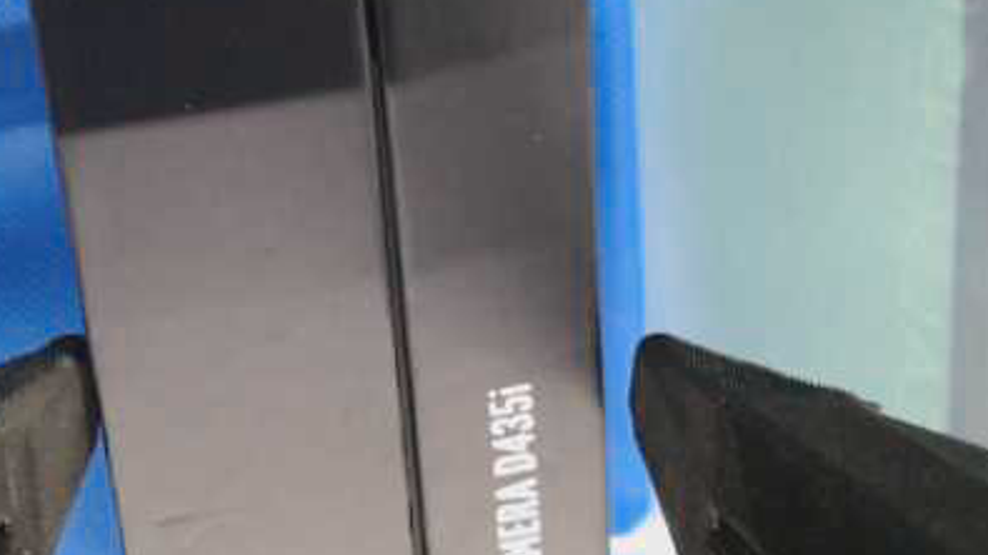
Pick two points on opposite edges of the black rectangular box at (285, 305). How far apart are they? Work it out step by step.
True span ≈ 4.9 cm
Edge pixels: (85, 314), (597, 293)
Span in the image = √((597 - 85)² + (314 - 293)²) = 512 px
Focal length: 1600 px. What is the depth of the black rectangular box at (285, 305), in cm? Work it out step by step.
Depth = focal length × true span / span in the image = 1600 × 4.9 / 512 = 15.3 cm
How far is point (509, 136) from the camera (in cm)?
14.5
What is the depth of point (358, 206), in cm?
14.6
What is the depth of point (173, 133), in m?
0.14
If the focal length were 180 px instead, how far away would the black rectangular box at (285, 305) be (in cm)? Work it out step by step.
Depth = focal length × true span / span in the image = 180 × 4.9 / 512 = 1.7 cm
